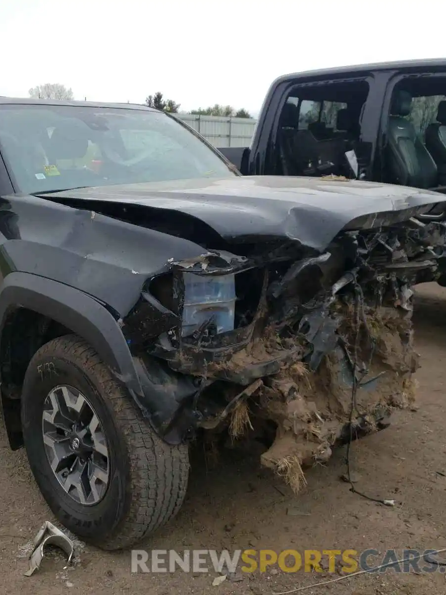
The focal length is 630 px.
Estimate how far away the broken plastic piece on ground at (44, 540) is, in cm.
268.6
